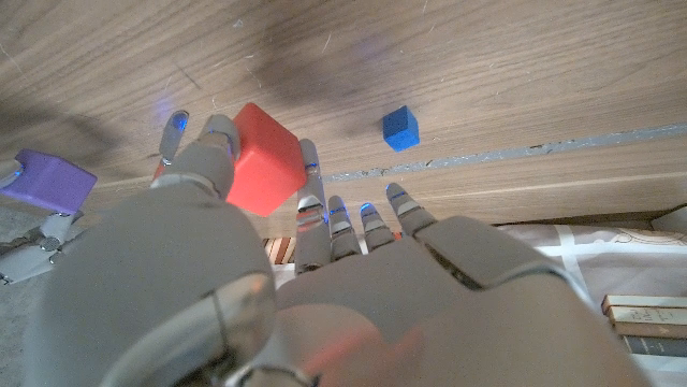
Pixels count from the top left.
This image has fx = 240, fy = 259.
- To keep a tool well away from the blue cube located at (399, 127), on which side of the red block located at (261, 161) should it wait, right or left in the image?
- Left.
- Turned a quarter turn clockwise, would the red block located at (261, 161) sit above the blue cube located at (399, 127) in the picture?
- Yes.
